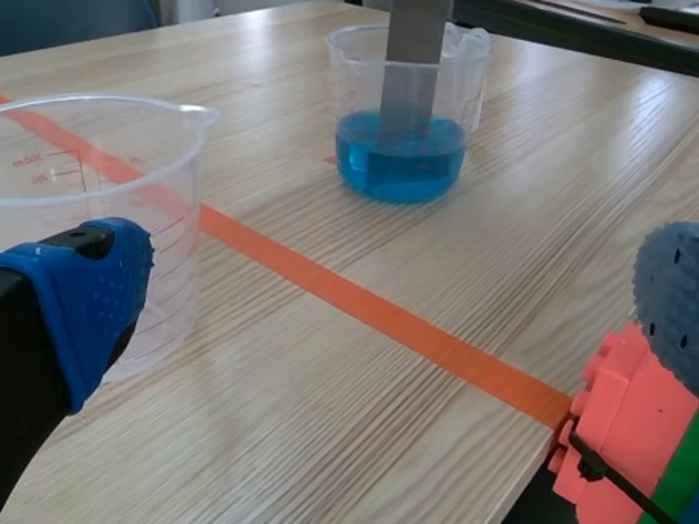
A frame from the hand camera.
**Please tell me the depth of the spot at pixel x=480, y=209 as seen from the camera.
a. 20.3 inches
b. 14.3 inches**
b. 14.3 inches

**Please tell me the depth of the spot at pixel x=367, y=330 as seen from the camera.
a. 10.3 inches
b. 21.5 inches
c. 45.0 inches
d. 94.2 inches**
a. 10.3 inches

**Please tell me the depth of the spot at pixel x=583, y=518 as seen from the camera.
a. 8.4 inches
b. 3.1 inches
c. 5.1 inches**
a. 8.4 inches

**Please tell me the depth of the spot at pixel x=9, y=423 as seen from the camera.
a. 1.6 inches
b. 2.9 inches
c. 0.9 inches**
b. 2.9 inches

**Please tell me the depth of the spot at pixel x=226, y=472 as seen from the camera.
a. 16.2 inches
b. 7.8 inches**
b. 7.8 inches

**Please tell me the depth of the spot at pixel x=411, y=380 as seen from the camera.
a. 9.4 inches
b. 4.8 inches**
a. 9.4 inches

